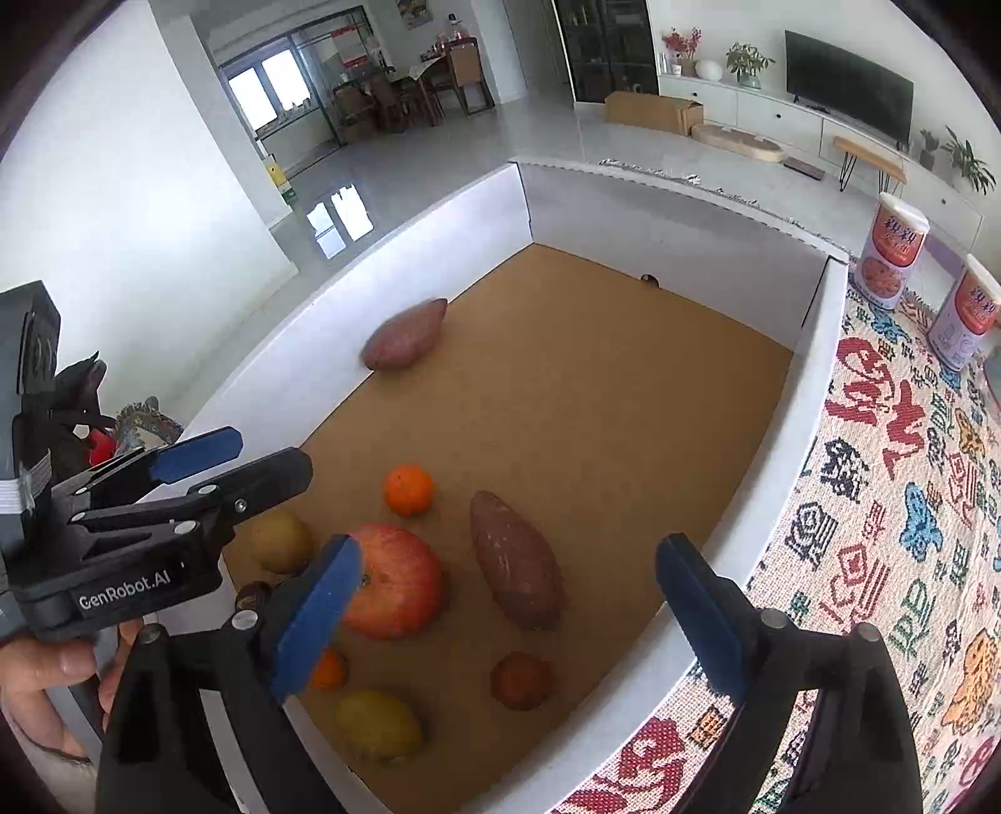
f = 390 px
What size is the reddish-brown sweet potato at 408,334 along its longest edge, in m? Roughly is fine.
0.08

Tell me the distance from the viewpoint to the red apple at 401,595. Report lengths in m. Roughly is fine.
0.17

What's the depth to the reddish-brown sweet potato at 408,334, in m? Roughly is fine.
0.30

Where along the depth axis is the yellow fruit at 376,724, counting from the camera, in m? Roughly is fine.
0.15

